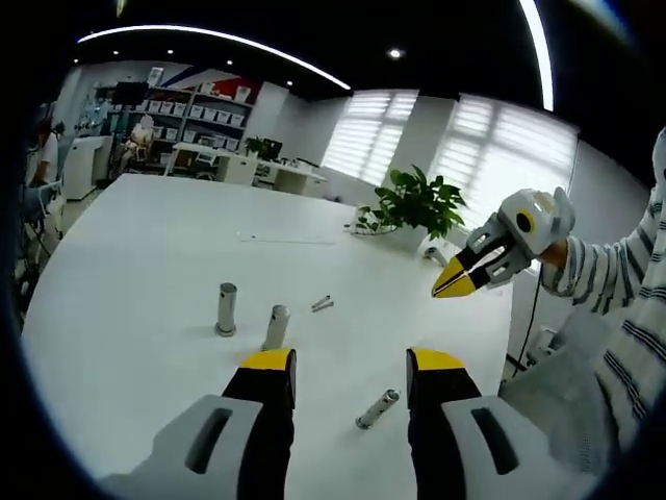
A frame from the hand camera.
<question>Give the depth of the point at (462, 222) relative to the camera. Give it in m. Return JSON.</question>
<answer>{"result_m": 0.830}</answer>
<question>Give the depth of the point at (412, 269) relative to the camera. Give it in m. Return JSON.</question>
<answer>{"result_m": 0.732}</answer>
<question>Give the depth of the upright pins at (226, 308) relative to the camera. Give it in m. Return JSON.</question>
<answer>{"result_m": 0.210}</answer>
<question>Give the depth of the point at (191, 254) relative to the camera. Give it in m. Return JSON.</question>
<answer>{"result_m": 0.325}</answer>
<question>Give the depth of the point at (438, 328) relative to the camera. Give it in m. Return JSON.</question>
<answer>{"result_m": 0.426}</answer>
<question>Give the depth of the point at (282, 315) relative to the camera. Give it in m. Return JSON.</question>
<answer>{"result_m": 0.209}</answer>
